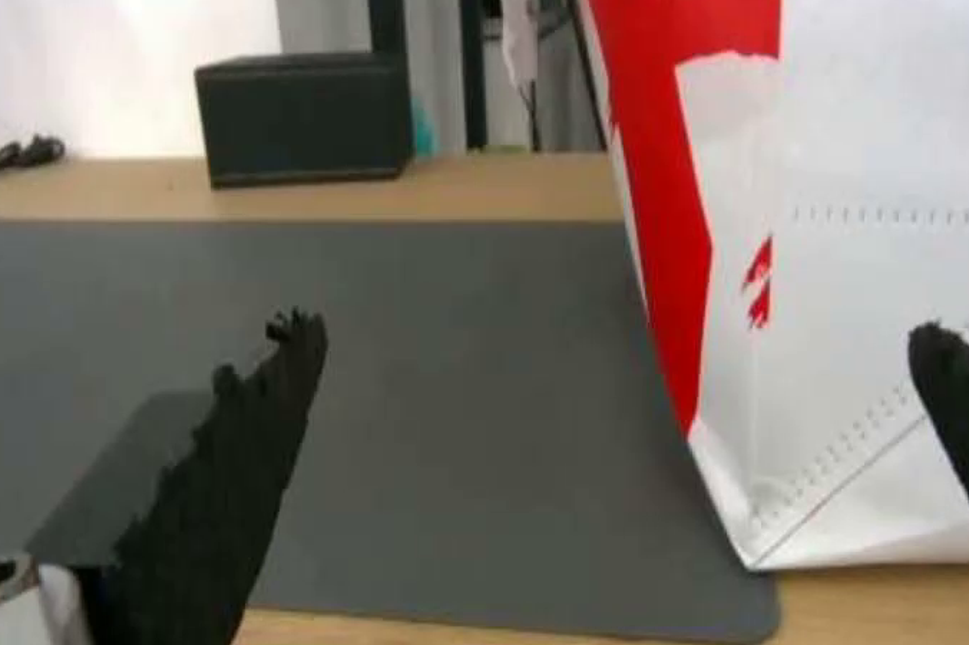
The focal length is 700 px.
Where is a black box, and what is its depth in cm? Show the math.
Location: (294, 115)
Opposite edges: (202, 124), (410, 111)
Apparent size = √((410 − 202)² + (124 − 111)²) = 208 px
Actual size ≈ 22.2 cm
Distance = focal length × actual size ÷ apparent size = 700 × 22.2 ÷ 208 = 74.7 cm
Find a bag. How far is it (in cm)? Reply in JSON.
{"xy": [920, 65], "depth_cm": 22.7}
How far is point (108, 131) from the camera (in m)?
0.94
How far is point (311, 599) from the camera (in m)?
0.29
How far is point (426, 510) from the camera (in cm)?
33.1
